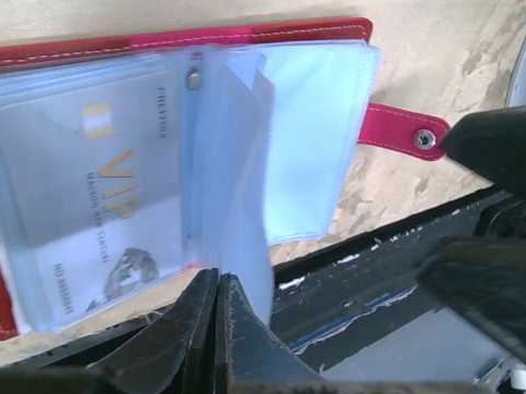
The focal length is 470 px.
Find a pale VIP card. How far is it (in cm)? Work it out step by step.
Position in the image: (87, 139)
Edge pixels: (21, 217), (179, 181)
Size in pixels = sqrt((179 - 21)^2 + (217 - 181)^2) = 162 px
Real size ≈ 5.3 cm
Depth = focal length * real size / size in pixels = 470 * 5.3 / 162 = 15.4 cm
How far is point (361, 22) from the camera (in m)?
0.188
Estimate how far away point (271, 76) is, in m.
0.167
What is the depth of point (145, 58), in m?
0.139
